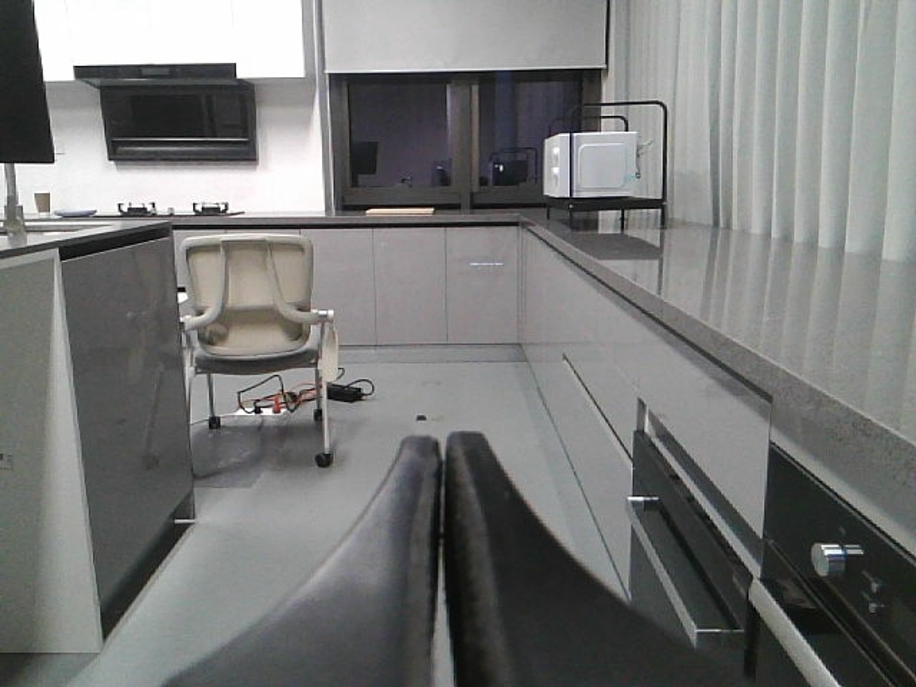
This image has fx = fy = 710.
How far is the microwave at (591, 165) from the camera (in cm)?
265.1
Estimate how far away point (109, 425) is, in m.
1.699
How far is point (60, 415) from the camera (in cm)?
152.3
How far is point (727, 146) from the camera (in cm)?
266.0
